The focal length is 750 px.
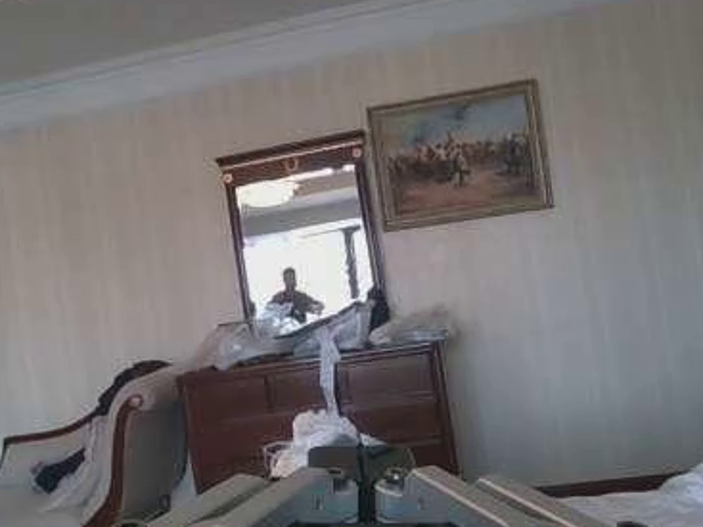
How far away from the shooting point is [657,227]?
3520 millimetres

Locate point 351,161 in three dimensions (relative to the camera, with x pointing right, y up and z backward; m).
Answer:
(-0.003, 0.493, -3.687)

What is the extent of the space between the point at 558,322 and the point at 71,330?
2487 mm

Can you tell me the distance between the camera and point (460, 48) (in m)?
3.670

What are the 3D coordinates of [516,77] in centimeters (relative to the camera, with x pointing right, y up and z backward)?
(78.0, 88.2, -362.9)

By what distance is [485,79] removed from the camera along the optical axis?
3650 millimetres

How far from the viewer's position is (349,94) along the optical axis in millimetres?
3741

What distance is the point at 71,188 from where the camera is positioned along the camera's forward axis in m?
3.940

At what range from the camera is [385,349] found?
3188mm

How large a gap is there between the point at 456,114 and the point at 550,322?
1093 millimetres

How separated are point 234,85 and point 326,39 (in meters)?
0.518

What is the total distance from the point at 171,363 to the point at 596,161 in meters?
2.306

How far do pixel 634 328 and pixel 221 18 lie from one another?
2.423 m

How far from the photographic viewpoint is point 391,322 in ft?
10.867

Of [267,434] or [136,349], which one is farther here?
[136,349]

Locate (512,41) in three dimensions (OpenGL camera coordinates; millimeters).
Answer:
(763, 1057, -3636)

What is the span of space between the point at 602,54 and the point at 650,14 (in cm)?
27.5

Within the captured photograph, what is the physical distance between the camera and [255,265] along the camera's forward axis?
12.257 feet

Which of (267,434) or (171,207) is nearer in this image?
(267,434)

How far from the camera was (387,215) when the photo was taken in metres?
3.693

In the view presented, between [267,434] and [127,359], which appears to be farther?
[127,359]
